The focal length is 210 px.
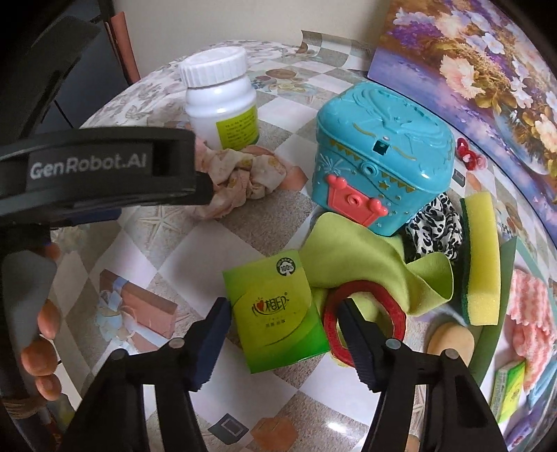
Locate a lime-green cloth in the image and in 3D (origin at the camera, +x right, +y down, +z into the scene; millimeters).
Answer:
[352, 253], at (45, 6, 134)

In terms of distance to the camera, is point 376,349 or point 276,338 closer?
point 376,349

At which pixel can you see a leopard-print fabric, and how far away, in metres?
(434, 229), 0.119 metres

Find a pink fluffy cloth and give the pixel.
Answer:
(529, 313)

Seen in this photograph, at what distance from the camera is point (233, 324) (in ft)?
0.433

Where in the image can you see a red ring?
(393, 306)

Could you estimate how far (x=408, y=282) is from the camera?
117 mm

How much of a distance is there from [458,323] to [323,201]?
0.501 ft

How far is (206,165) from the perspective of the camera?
0.142m

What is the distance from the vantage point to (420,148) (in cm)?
8.2

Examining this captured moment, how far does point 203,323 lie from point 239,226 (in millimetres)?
89

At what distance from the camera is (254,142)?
0.172m

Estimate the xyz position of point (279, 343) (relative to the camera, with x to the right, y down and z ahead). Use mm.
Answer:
(-2, 53, 106)

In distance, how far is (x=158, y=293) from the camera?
139 mm

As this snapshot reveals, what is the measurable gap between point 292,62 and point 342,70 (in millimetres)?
97

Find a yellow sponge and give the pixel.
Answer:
(481, 264)

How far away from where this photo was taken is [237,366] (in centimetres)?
12.2

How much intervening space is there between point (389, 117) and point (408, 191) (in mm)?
42

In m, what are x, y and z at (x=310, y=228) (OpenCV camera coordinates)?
(0.021, -0.012, 0.161)

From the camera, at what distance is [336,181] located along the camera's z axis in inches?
4.81

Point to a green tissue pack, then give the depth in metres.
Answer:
[274, 316], 0.111 metres

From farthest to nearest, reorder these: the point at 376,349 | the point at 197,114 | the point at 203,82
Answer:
1. the point at 197,114
2. the point at 203,82
3. the point at 376,349

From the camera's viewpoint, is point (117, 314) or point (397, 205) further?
point (117, 314)
